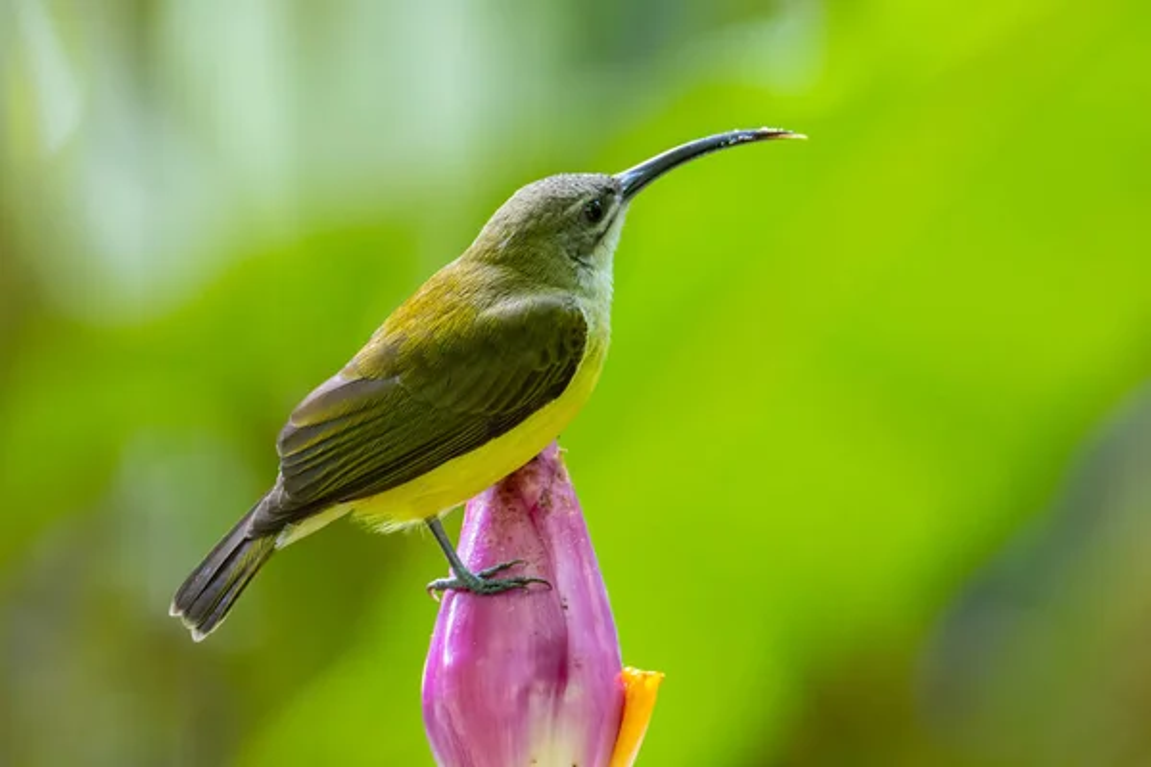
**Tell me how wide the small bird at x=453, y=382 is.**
55 mm

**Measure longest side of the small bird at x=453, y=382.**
142 mm

